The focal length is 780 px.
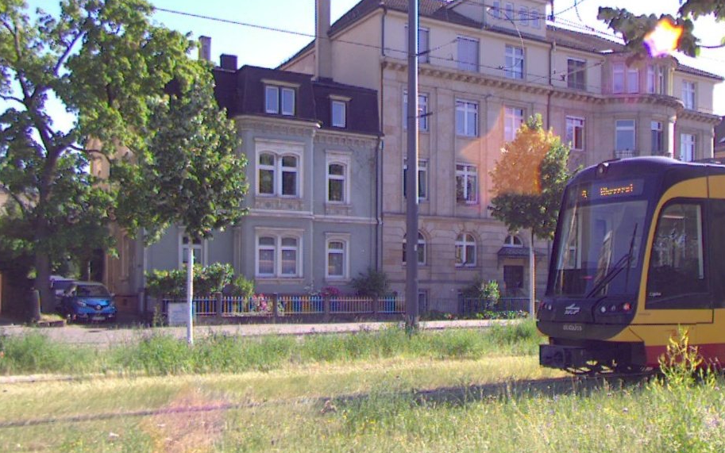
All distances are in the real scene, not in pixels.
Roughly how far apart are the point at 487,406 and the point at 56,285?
108 feet

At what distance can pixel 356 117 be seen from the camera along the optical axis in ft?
139

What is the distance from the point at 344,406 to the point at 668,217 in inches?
232

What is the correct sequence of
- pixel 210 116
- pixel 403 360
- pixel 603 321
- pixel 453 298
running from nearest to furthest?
1. pixel 603 321
2. pixel 403 360
3. pixel 210 116
4. pixel 453 298

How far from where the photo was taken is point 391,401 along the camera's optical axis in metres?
8.08

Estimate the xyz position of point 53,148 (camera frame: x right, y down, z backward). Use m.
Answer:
(-12.61, -3.03, -32.64)

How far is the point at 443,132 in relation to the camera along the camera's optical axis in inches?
1779

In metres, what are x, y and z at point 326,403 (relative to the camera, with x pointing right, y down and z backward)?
(-0.42, 2.06, -9.36)

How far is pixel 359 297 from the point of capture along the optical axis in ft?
125

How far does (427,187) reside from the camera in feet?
146

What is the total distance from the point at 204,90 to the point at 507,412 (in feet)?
39.8

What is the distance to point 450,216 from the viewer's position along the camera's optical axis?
45047 millimetres

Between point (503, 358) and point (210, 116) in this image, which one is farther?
point (210, 116)

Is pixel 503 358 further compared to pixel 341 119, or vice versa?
pixel 341 119

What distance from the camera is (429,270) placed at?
44211mm

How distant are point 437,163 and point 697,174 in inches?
1317

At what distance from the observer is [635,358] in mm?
10867

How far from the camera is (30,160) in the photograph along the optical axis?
108ft

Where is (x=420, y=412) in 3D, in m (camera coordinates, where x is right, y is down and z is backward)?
(0.60, 1.83, -7.90)

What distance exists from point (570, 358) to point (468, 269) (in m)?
33.4

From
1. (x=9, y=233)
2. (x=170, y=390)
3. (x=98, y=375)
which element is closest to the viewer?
(x=170, y=390)

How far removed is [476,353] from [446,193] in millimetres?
29599
